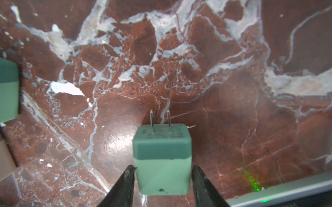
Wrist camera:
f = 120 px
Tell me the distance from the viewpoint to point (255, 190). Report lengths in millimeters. 115 mm
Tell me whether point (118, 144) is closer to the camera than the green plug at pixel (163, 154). no
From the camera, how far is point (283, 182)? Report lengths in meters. 0.112 m
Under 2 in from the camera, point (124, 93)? no
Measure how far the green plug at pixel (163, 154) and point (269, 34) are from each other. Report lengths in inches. 4.3 in
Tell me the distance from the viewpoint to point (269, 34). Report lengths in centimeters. 8.4 cm
